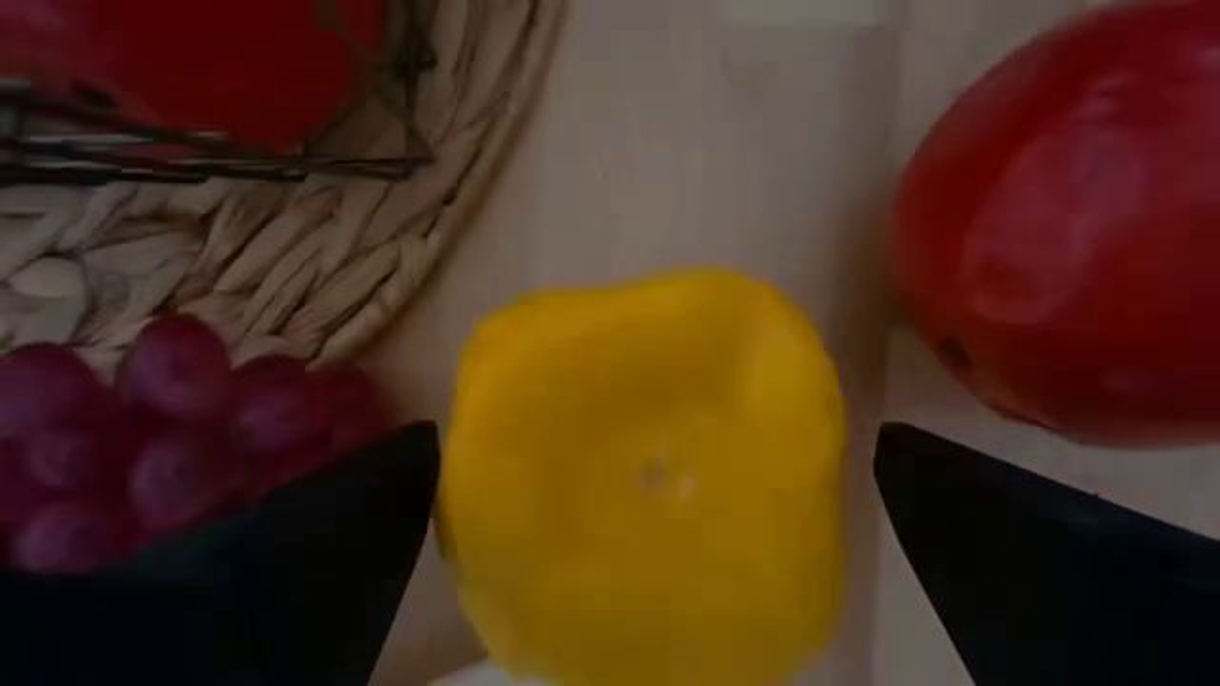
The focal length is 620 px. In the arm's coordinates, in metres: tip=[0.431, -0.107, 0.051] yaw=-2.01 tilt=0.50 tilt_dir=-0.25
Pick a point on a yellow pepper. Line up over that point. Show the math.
Yellow pepper: at (649, 467)
Going straight down, the gripper lands at: (671, 456)
Error right in the picture ≈ -0.004 m
Error up in the picture ≈ -0.002 m
Picture right, in the arm's axes = (cos(yaw), sin(yaw)) = (cos(-2.01), sin(-2.01)) = (-0.425, -0.905)
Picture up, in the arm's axes = (-sin(yaw), cos(yaw)) = (0.905, -0.425)
Move = error right · picture right + error up · picture up = -0.004 · (-0.425, -0.905) + (-0.002) · (0.905, -0.425) = (0.000, 0.004) m
New position = tip + move = (0.431, -0.107) + (0.000, 0.004) = (0.431, -0.103) m
Length of the move = √(0.000² + 0.004²) = 0.004 m
Lined up before moving (within 0.02 m)? 0.004 < 0.02, so yes
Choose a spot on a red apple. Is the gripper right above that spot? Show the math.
Red apple: at (1068, 229)
Going straight down, the gripper lands at: (671, 456)
Error right in the picture ≈ 0.064 m
Error up in the picture ≈ 0.036 m
Picture right, in the arm's axes = (cos(yaw), sin(yaw)) = (cos(-2.01), sin(-2.01)) = (-0.425, -0.905)
Picture up, in the arm's axes = (-sin(yaw), cos(yaw)) = (0.905, -0.425)
Move = error right · picture right + error up · picture up = 0.064 · (-0.425, -0.905) + 0.036 · (0.905, -0.425) = (0.005, -0.073) m
New position = tip + move = (0.431, -0.107) + (0.005, -0.073) = (0.436, -0.180) m
Length of the move = √(0.005² + (-0.073)²) = 0.073 m
Lined up (within 0.02 m)? 0.073 ≥ 0.02, so no
